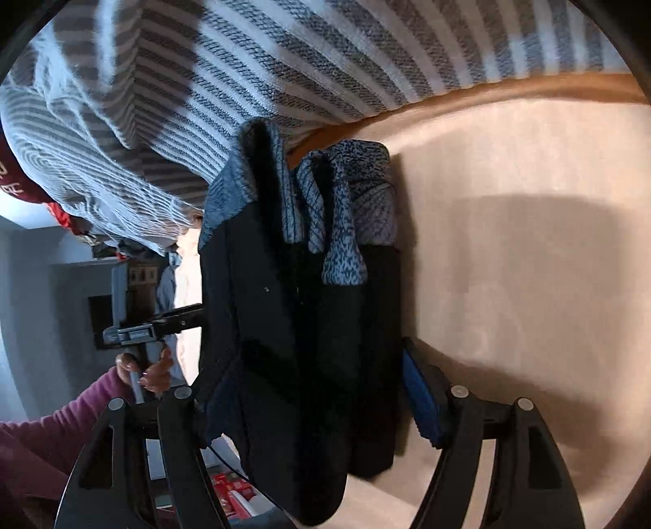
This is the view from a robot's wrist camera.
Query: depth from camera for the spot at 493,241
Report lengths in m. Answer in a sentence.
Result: By my estimate, the spot at 493,241 is 0.08 metres from the camera.
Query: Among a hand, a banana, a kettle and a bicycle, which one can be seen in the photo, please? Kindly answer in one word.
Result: Hand
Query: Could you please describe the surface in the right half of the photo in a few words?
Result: A plain peach-beige surface
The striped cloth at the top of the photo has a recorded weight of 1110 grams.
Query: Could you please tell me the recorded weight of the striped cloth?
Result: 1110 grams
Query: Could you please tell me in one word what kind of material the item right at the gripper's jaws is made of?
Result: Fabric
